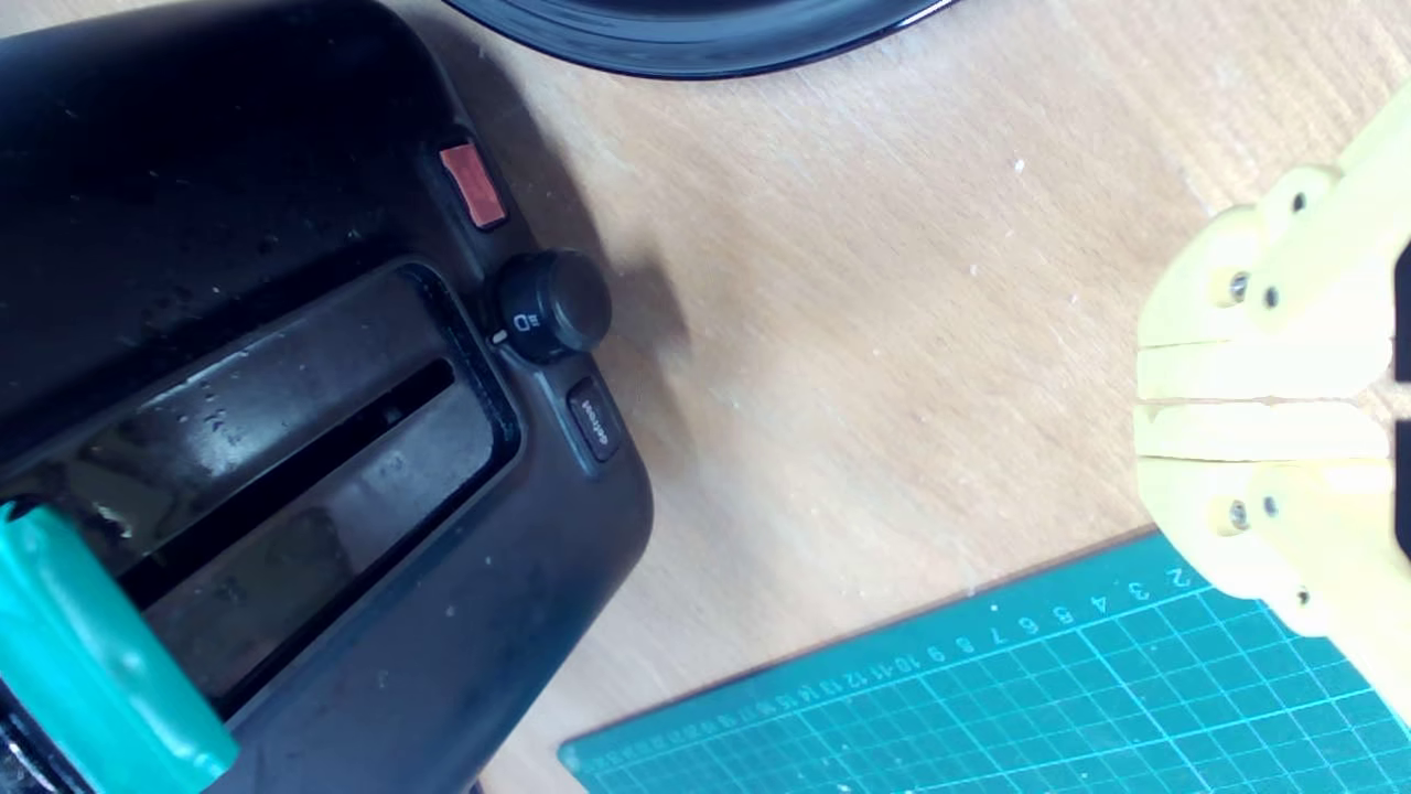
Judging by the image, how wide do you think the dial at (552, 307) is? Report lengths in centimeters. Looks like 3.7 cm.
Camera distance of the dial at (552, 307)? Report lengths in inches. Depth: 9.9 in.
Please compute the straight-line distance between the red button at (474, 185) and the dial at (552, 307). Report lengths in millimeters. Around 49 mm.
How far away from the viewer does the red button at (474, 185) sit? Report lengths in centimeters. Roughly 26.1 cm from the viewpoint.
